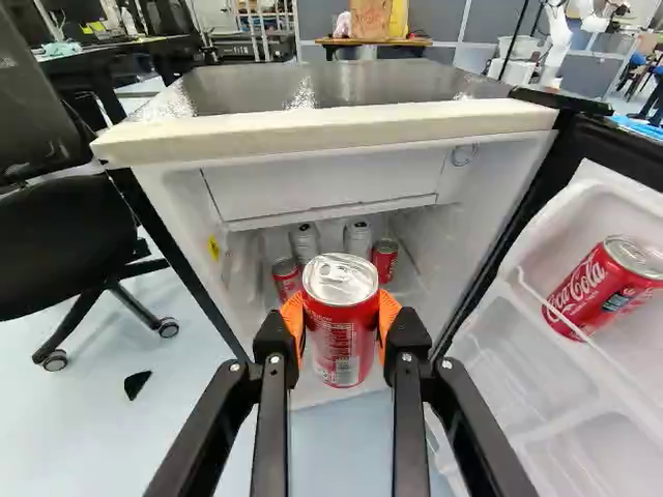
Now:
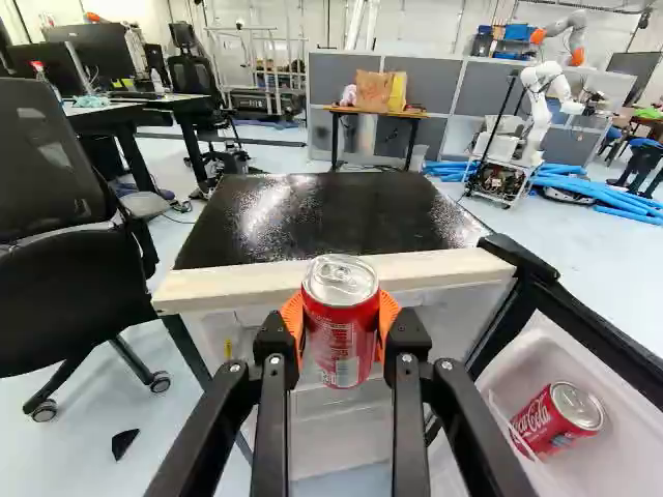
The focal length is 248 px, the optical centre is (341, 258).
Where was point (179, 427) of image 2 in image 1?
[191, 367]
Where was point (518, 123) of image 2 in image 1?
[533, 49]
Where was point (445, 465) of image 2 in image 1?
hidden
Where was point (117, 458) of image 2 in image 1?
[131, 398]
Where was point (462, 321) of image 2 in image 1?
[484, 210]
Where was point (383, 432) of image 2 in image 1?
hidden
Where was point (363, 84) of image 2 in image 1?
[358, 8]
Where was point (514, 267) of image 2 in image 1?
[555, 111]
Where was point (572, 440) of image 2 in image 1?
[633, 298]
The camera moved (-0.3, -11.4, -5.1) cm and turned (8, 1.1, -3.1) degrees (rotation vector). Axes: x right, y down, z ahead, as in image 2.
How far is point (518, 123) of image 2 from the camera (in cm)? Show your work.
Match in image 1: (533, 49)
Lens distortion: too large to triangulate
Estimated depth ≈ 246.5 cm
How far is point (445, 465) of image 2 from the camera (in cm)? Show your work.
Match in image 1: hidden, so can't triangulate
Estimated depth ≈ 47.9 cm
